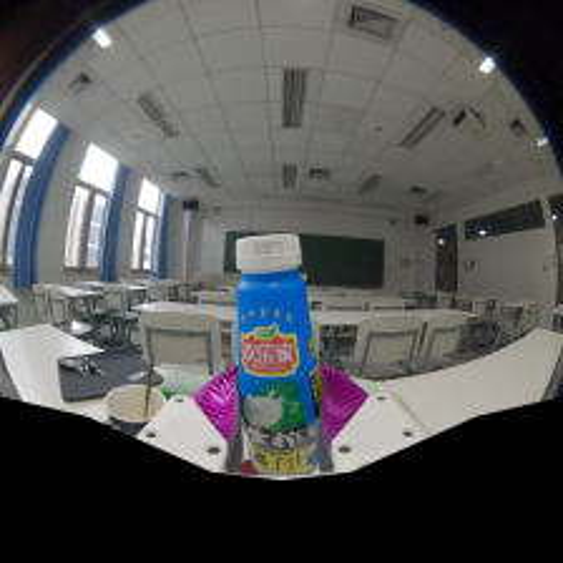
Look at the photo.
How far into the scene is the spot at (179,388), counting from the camera? I need it in m.
Answer:
0.41 m
Looking at this photo, what's the depth of the spot at (307,209)? I need it in m.
Answer:
6.55 m
The spot at (212,134) or the spot at (121,300), farther from camera?
Answer:
The spot at (212,134)
How far back is the spot at (114,305) relative to the spot at (187,380), as seen by the camera? I need it in m.
Answer:
2.06 m
depth of the spot at (142,147)
I need it in m.
Answer:
2.92 m
Can you measure the spot at (142,147) to the spot at (307,209)? I need it in m.
Answer:
5.04 m
